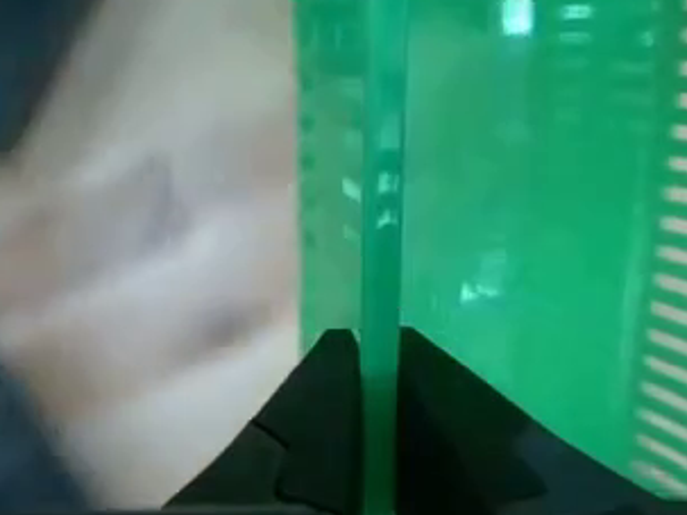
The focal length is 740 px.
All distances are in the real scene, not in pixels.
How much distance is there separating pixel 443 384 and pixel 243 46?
24.3 centimetres

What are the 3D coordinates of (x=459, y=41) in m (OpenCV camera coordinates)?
(0.025, -0.048, 0.163)

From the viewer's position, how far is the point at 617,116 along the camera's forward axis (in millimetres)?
173

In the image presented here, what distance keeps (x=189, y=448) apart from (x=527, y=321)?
0.455 ft

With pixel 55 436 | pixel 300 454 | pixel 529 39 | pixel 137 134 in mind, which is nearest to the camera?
pixel 300 454

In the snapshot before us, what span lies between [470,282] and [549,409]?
3.9cm

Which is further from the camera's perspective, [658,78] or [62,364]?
[62,364]

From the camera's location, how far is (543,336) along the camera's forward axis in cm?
18.2

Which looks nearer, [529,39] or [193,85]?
[529,39]

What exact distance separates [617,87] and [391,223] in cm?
10.8

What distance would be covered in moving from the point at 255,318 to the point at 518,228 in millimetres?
128

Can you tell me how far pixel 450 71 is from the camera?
16.3 cm

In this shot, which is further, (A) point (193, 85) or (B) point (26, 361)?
(A) point (193, 85)

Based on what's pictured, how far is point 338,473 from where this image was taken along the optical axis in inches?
2.57

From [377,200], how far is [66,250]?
0.216 meters

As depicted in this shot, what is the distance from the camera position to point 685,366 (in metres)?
0.178

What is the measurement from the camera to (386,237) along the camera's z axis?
8.7cm

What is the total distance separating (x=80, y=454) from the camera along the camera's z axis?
0.257 m

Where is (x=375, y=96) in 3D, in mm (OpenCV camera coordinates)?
(3, -18, 84)

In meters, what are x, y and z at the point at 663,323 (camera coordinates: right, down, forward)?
(0.076, 0.016, 0.181)

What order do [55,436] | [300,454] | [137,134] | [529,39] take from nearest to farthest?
[300,454] < [529,39] < [55,436] < [137,134]

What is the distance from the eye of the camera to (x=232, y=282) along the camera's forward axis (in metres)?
0.277

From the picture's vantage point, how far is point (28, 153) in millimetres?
280
